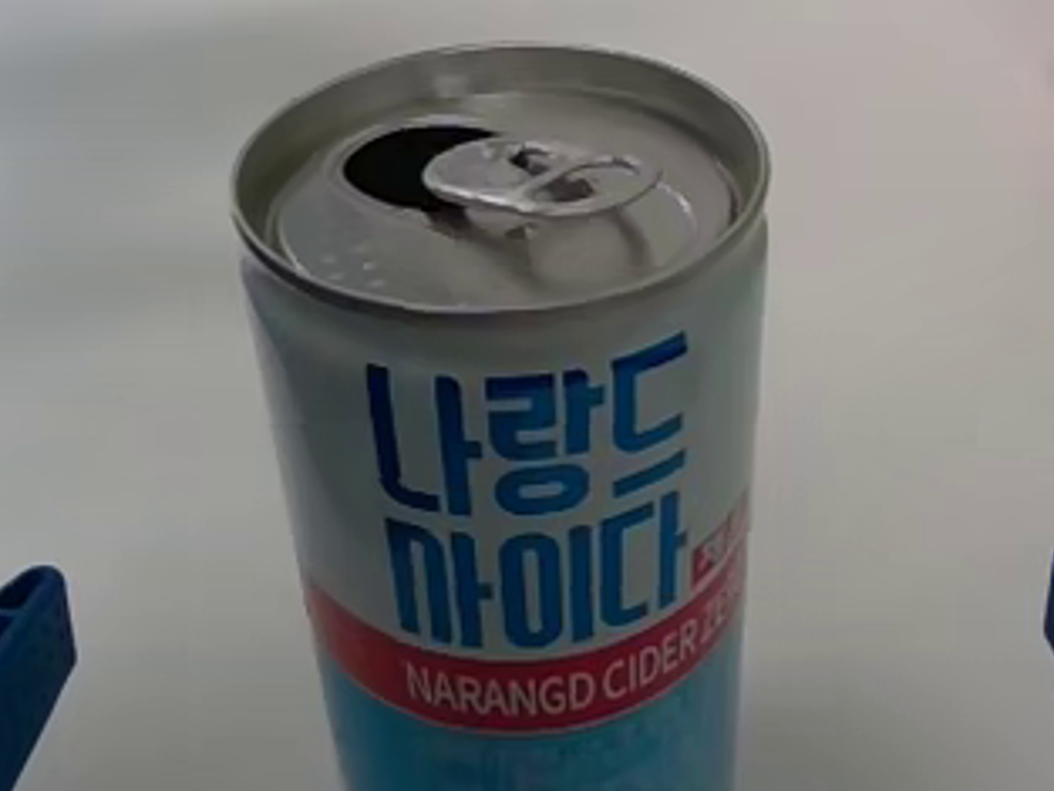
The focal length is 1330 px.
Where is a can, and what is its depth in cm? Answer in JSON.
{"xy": [513, 368], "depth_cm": 11.0}
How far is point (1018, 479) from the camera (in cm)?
27.4
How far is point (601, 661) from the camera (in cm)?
13.0
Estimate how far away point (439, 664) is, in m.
0.13
